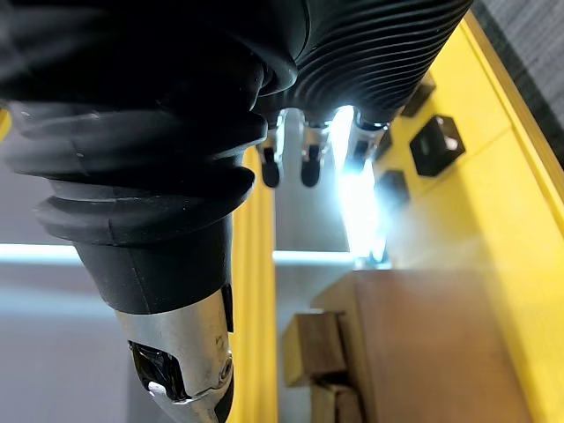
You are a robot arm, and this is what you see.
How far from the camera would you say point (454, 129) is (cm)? ~60.6 cm.
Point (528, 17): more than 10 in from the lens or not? Yes.
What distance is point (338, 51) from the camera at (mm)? ~74 mm.
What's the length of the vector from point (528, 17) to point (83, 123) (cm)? ~98.3 cm.
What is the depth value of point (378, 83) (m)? ~0.089 m.
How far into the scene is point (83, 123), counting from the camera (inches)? ~1.9 in.
